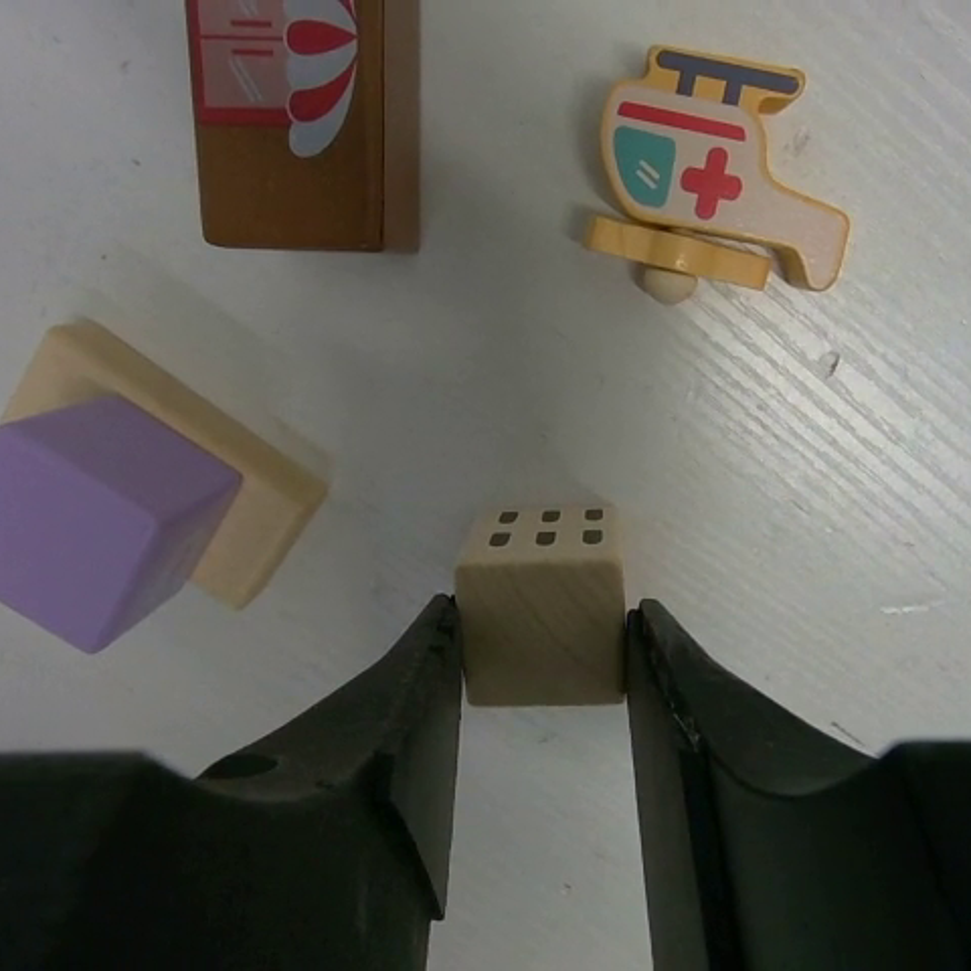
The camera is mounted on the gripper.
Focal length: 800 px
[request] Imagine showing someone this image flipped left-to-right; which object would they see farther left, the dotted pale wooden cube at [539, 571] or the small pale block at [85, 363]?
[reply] the dotted pale wooden cube
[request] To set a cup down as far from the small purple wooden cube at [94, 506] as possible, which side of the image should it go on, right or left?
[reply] right
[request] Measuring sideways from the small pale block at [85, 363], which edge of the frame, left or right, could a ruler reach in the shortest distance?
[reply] left
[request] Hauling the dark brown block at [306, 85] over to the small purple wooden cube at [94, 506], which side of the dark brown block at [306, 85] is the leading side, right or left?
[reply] left
